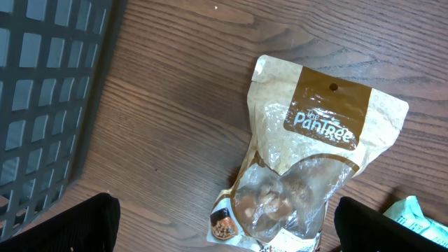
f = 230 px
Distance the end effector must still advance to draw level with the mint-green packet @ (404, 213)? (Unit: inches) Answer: The mint-green packet @ (404, 213) is 3.7 inches ahead.
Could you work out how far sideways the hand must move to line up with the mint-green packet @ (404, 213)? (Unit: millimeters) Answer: Roughly 180 millimeters to the right.
